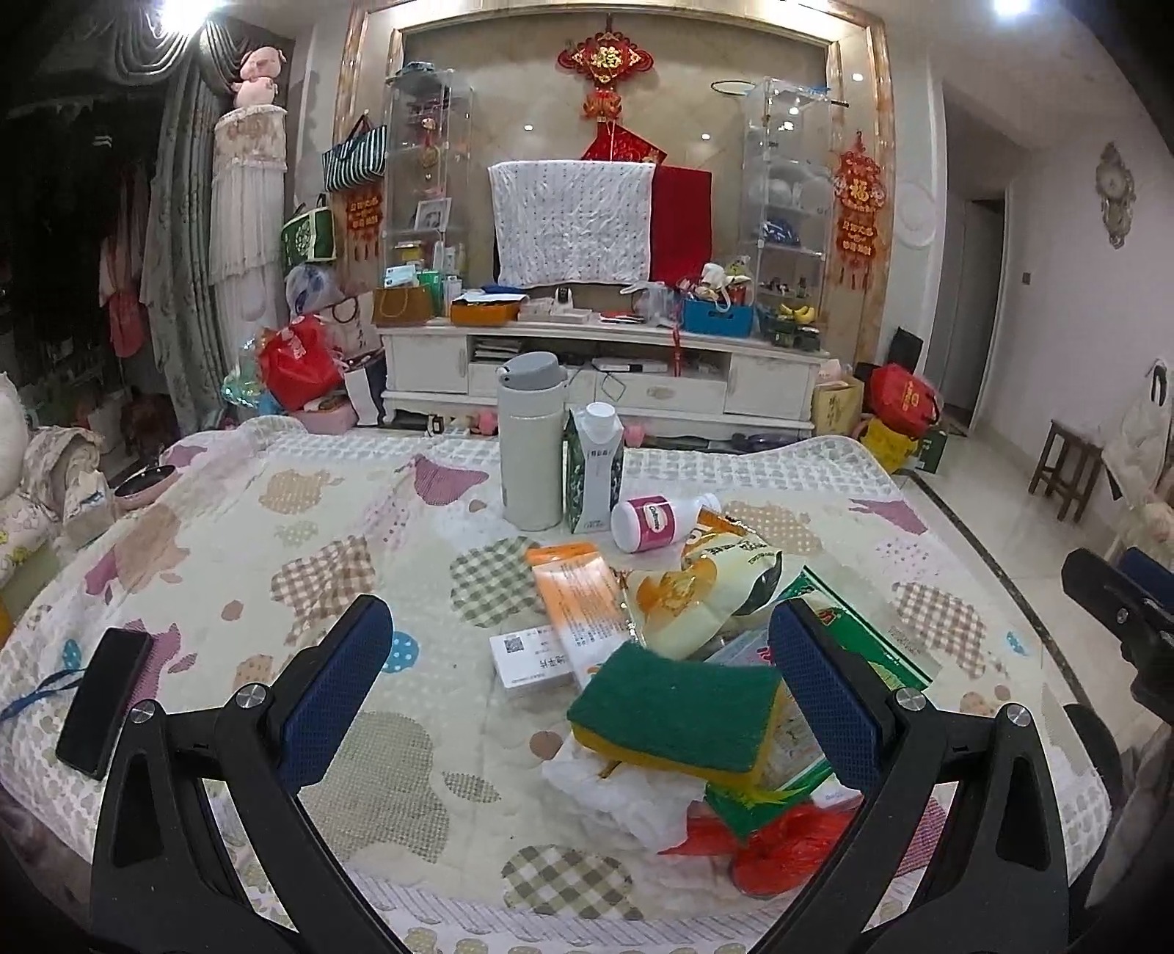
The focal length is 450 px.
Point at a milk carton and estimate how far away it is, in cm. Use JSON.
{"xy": [592, 470], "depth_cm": 41.1}
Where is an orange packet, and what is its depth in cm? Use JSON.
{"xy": [576, 599], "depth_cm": 30.1}
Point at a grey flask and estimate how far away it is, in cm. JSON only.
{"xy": [530, 441], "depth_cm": 40.3}
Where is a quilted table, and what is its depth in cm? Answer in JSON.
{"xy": [220, 529], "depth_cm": 38.1}
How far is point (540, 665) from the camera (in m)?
0.28
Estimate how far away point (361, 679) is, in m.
0.08
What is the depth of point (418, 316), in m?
1.70
